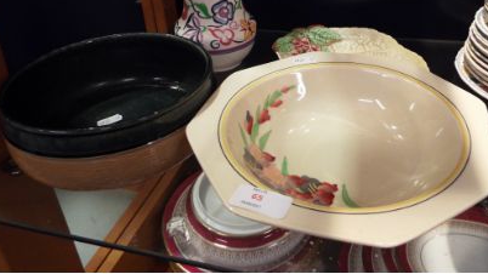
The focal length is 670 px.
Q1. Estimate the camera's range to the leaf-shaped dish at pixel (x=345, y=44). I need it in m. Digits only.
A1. 0.761

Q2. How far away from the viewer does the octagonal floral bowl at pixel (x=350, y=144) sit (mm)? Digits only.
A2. 633

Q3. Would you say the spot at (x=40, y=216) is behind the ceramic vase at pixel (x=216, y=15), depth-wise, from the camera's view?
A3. No.

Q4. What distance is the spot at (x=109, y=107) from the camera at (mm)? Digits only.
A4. 693

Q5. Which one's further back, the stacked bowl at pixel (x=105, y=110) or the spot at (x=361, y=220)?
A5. stacked bowl at pixel (x=105, y=110)

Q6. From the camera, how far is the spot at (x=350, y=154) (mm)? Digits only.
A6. 622

